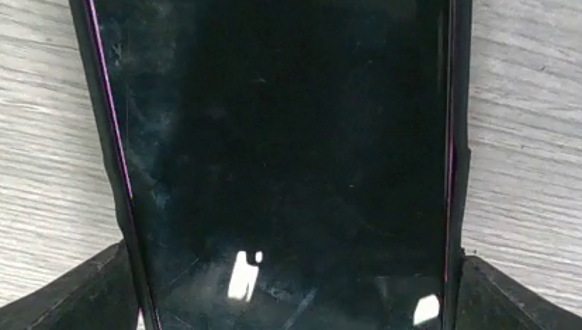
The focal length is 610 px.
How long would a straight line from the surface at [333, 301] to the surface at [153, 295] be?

0.042 m

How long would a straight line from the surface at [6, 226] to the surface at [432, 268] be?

0.116 m

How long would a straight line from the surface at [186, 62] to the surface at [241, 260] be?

0.046 m

